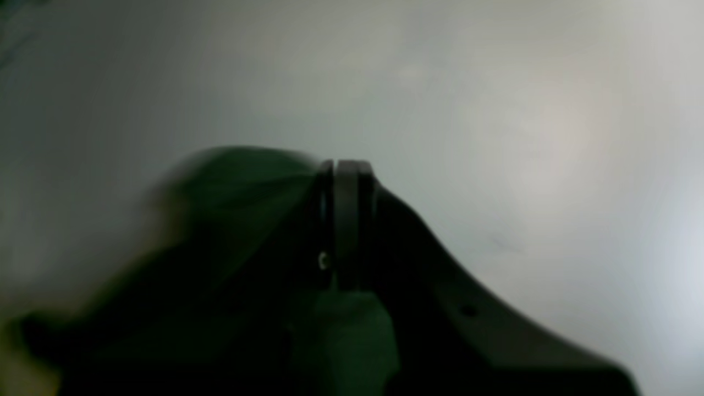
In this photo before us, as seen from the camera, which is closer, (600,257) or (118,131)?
(600,257)

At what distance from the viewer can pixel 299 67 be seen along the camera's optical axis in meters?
0.240

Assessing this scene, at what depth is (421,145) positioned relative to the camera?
0.210 m

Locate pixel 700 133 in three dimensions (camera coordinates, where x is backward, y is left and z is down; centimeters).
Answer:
(-17.8, -21.1, -3.9)

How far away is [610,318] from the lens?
0.541 feet

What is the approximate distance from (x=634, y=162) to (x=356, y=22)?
21.4 centimetres

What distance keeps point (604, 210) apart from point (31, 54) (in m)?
0.524

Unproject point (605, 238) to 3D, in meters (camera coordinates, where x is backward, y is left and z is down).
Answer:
(-0.175, -0.148, 0.024)

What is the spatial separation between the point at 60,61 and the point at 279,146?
0.861ft

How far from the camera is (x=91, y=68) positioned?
28.3 centimetres

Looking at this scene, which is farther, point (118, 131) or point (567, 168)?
point (118, 131)

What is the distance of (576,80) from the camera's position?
7.81 inches

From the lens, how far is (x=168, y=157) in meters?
0.244

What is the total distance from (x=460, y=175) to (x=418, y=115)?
52 mm

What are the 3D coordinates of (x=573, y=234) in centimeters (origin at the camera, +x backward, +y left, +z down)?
(-17.9, -13.2, 2.2)

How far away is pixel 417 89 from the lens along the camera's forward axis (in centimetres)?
21.9

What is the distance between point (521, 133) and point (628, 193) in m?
0.070

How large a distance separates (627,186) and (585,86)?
6.9cm

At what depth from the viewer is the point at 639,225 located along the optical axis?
0.173m

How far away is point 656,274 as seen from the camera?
166 millimetres
